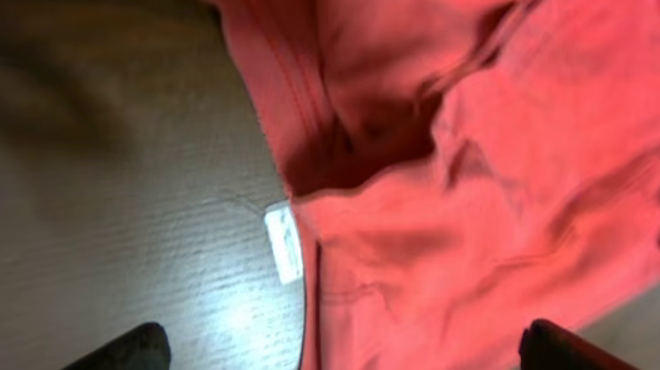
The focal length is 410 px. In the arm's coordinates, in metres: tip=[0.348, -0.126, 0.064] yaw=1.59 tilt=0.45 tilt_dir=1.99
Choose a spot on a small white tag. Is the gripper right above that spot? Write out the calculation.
Small white tag: at (284, 243)
Where the gripper would land: (267, 235)
Error right in the image ≈ 0.007 m
Error up in the image ≈ -0.005 m
Image right, in the arm's axes = (cos(yaw), sin(yaw)) = (cos(1.59), sin(1.59)) = (-0.019, 1.000)
Image up, in the arm's axes = (-sin(yaw), cos(yaw)) = (-1.000, -0.019)
Move = error right × image right + error up × image up = 0.007 × (-0.019, 1.000) + (-0.005) × (-1.000, -0.019) = (0.005, 0.007) m
New position = tip + move = (0.348, -0.126) + (0.005, 0.007) = (0.353, -0.119) m
Distance to move = √(0.005² + 0.007²) = 0.009 m
Lined up (within 0.02 m)? 0.009 < 0.02, so yes
